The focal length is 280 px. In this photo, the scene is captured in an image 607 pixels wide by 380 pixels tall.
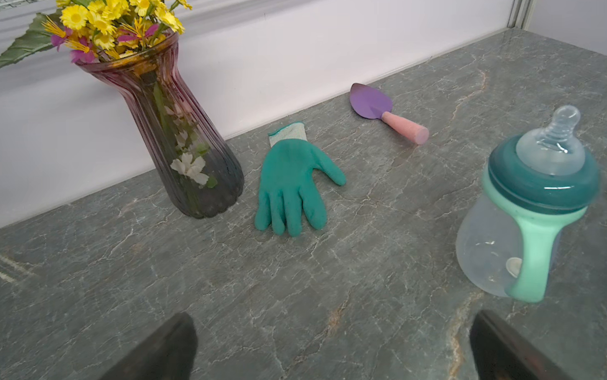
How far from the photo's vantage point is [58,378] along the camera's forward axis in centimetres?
31.4

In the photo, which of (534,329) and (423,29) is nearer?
(534,329)

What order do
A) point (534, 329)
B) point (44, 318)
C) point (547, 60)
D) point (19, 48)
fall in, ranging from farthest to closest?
point (547, 60) → point (44, 318) → point (19, 48) → point (534, 329)

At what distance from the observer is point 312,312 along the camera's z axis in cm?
29.9

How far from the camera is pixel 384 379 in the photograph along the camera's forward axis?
9.84 inches

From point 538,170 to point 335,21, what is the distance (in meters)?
0.451

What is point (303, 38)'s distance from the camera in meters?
0.507

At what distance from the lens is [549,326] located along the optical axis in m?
0.245

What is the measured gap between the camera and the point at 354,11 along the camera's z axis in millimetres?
510

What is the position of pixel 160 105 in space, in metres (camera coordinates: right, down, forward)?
(-0.155, -0.087, 0.316)

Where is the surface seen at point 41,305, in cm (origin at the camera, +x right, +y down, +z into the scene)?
(-31.0, 12.6, 37.5)

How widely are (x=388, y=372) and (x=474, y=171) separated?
0.874 ft

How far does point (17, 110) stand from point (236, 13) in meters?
0.338

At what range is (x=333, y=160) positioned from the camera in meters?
0.441

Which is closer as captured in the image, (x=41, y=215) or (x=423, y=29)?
(x=41, y=215)

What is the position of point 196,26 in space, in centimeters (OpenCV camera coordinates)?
(-16.6, -24.2, 44.3)

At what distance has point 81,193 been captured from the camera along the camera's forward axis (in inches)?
20.12

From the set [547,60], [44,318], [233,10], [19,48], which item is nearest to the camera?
[19,48]

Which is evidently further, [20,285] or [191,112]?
[20,285]

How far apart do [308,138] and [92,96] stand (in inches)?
13.18

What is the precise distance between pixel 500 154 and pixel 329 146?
0.955 ft

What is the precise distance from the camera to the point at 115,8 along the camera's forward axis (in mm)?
252

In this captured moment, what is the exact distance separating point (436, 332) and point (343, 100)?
15.99 inches
